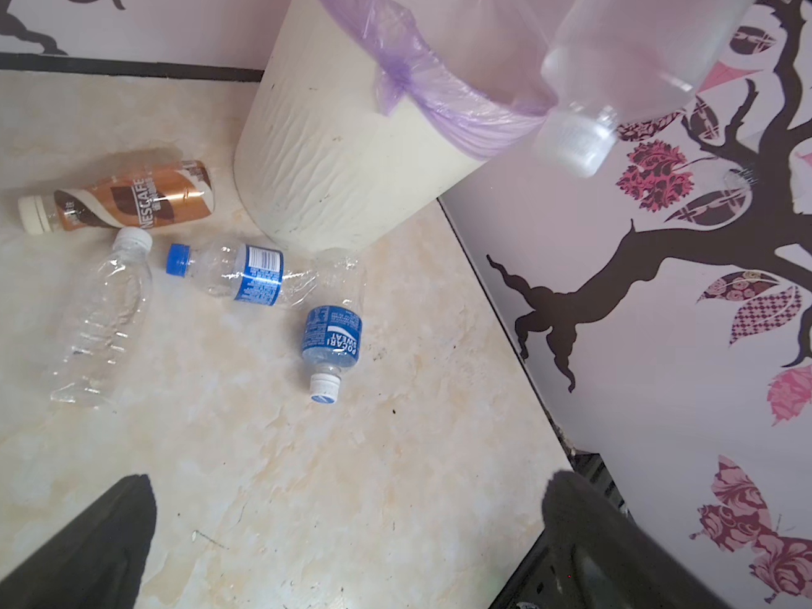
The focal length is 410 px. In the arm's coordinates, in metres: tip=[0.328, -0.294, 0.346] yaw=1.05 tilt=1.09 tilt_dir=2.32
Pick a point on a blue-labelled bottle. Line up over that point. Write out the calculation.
Blue-labelled bottle: pixel (333, 331)
Where the gripper would land: (137, 525)
Gap right in the picture ≈ 0.145 m
Gap up in the picture ≈ 0.166 m
Picture right, in the arm's axes = (cos(yaw), sin(yaw)) = (cos(1.05), sin(1.05)) = (0.498, 0.867)
Picture up, in the arm's axes = (-sin(yaw), cos(yaw)) = (-0.867, 0.498)
Move = gap right * picture right + gap up * picture up = 0.145 * (0.498, 0.867) + 0.166 * (-0.867, 0.498) = (-0.072, 0.208) m
Target = tip + move = (0.328, -0.294) + (-0.072, 0.208) = (0.256, -0.086) m
Distance to move = sqrt((-0.072)^2 + 0.208^2) = 0.220 m
Already lined up (within 0.02 m)? 0.220 >= 0.02, so no
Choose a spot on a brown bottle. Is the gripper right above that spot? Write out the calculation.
Brown bottle: pixel (164, 194)
Where the gripper would land: (137, 525)
Gap right in the picture ≈ -0.046 m (measured in the arm's xy plane; from this camera angle, the point appears right of the landing spot)
Gap up in the picture ≈ 0.259 m
Picture right, in the arm's axes = (cos(yaw), sin(yaw)) = (cos(1.05), sin(1.05)) = (0.498, 0.867)
Picture up, in the arm's axes = (-sin(yaw), cos(yaw)) = (-0.867, 0.498)
Move = gap right * picture right + gap up * picture up = -0.046 * (0.498, 0.867) + 0.259 * (-0.867, 0.498) = (-0.247, 0.089) m
Target = tip + move = (0.328, -0.294) + (-0.247, 0.089) = (0.081, -0.205) m
Distance to move = sqrt((-0.247)^2 + 0.089^2) = 0.263 m
Lined up (within 0.02 m)? 0.263 >= 0.02, so no
